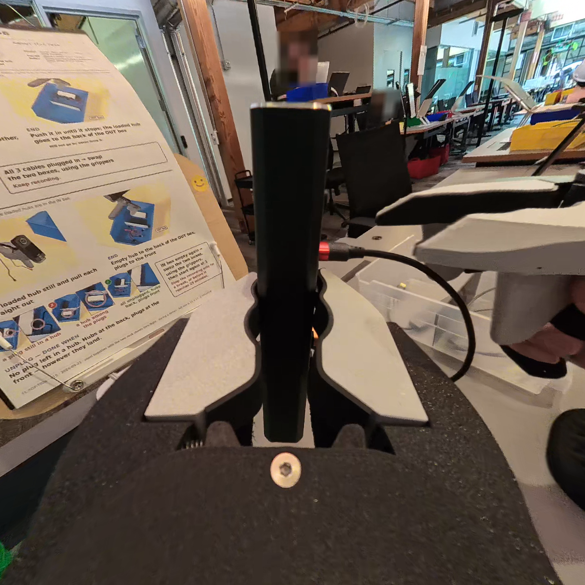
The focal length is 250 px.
[INFO] estimated depth of the surface at (x=347, y=207): 3226 mm
[INFO] range offset the surface at (x=58, y=153) behind the surface at (x=290, y=398): 162 mm
[INFO] camera proximity the surface at (x=295, y=143) vs the surface at (x=208, y=37): the surface at (x=295, y=143)
[INFO] the surface at (x=229, y=112) farther than the surface at (x=18, y=299) by: 2331 mm
[INFO] dist the surface at (x=347, y=207) to the surface at (x=290, y=398): 3369 mm
[INFO] est. distance the surface at (x=58, y=153) to the surface at (x=229, y=112): 2881 mm
